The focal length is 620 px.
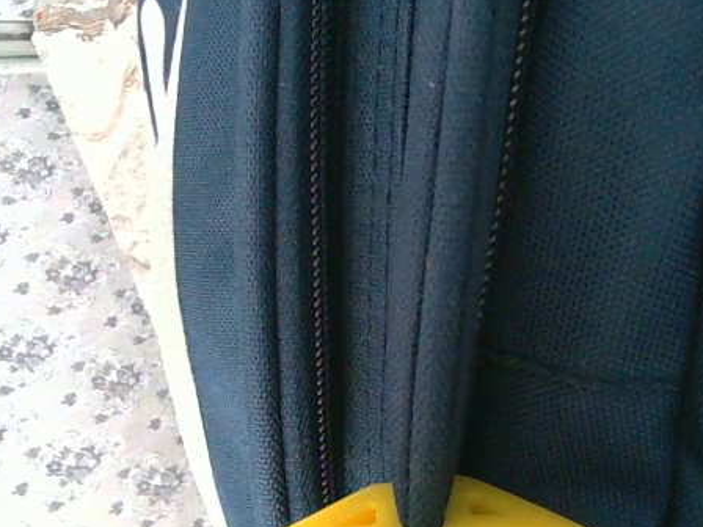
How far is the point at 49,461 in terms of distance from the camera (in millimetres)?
594

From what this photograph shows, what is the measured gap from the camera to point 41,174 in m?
0.661

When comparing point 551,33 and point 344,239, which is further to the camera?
point 344,239

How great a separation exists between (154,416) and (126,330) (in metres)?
0.096

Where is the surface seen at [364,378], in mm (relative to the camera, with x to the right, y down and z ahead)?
(2, 18, 96)

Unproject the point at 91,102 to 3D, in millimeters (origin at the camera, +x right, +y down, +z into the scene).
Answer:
(-228, -142, 569)

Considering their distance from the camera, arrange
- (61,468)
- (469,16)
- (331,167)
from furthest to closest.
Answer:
(61,468), (331,167), (469,16)

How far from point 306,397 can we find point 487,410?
0.093 feet

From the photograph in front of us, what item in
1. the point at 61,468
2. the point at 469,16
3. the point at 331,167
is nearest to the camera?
the point at 469,16

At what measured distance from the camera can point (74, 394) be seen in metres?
0.623

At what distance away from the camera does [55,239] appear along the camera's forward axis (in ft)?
2.139

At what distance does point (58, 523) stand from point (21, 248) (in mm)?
264

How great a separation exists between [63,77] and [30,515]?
1.315 feet

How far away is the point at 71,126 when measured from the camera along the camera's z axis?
2.013 feet

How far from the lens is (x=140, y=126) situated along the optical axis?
20.45 inches

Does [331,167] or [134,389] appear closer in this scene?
[331,167]

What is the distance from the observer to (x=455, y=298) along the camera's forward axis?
0.230ft

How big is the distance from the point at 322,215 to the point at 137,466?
0.623 m

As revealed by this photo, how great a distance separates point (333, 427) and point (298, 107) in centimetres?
5.0

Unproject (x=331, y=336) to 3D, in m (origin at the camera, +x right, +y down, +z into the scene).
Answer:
(-0.003, 0.011, 0.096)

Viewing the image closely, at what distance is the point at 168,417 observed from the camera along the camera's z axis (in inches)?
26.37

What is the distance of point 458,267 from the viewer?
0.070 metres
